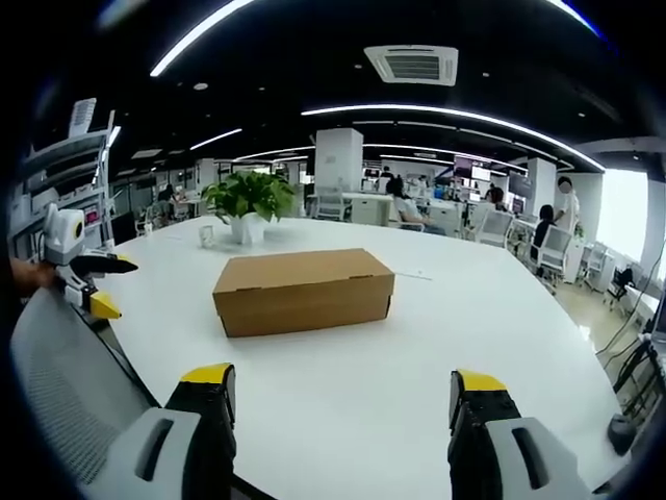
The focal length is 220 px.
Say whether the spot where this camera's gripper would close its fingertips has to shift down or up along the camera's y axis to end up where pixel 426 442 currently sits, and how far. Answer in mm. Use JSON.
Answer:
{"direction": "down", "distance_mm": 134}

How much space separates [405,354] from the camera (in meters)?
0.31

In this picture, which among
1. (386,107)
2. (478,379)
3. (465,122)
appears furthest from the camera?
(465,122)

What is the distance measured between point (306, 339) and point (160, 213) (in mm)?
5679

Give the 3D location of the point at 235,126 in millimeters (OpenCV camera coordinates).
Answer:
(-2576, -3397, 4051)

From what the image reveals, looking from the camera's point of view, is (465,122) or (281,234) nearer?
(281,234)

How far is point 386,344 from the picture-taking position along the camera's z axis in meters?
0.33

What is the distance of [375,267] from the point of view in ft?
1.29

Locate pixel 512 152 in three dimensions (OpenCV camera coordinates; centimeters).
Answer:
(495.9, -335.0, 432.6)

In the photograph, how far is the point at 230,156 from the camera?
5172 mm

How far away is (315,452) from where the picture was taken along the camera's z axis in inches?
6.46

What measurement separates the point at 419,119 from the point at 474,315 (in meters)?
5.40

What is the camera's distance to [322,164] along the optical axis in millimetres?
5134

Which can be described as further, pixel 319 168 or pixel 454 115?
pixel 319 168

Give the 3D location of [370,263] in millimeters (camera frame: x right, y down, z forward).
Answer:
(53, -8, 410)

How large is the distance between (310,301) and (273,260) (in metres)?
0.13

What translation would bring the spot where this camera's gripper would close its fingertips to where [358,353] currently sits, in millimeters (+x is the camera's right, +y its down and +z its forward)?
(13, 74, 185)

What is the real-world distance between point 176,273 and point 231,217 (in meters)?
0.33

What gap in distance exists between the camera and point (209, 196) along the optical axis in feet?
2.34

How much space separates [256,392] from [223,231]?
1.03m

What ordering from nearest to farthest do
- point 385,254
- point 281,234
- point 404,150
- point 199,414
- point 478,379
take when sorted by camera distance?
point 199,414, point 478,379, point 385,254, point 281,234, point 404,150

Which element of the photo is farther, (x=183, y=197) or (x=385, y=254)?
(x=183, y=197)

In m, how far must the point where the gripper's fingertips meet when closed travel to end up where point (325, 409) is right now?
0.15

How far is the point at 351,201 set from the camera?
3442 mm

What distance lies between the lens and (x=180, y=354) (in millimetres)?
265

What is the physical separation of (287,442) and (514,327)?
1.496 feet

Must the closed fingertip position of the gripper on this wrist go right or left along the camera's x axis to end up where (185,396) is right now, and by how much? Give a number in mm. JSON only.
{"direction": "left", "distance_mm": 79}
